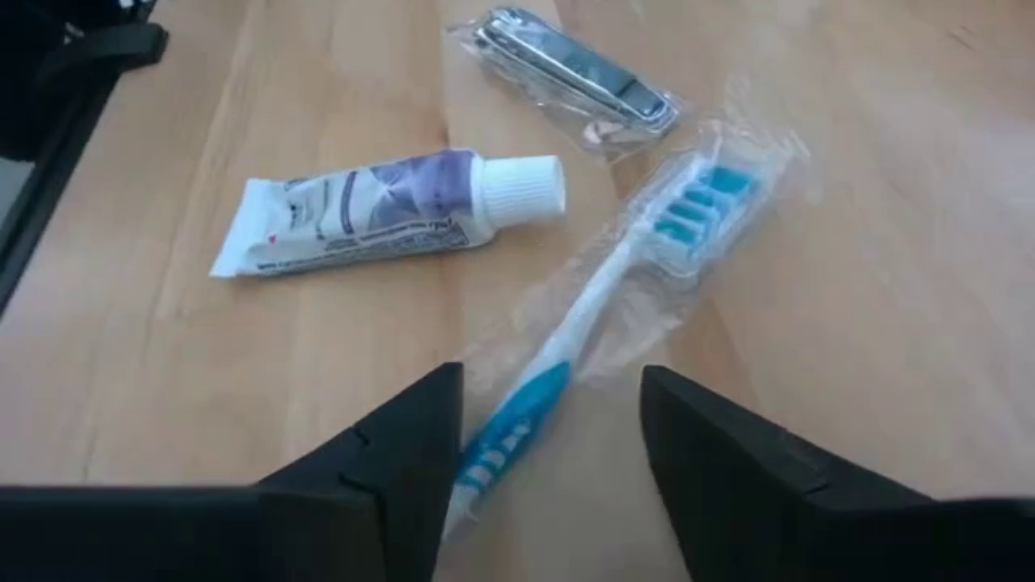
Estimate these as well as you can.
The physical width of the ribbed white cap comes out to 2.0 centimetres.
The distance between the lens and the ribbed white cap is 12.7 centimetres.
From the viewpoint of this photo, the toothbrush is 11.9 centimetres away.
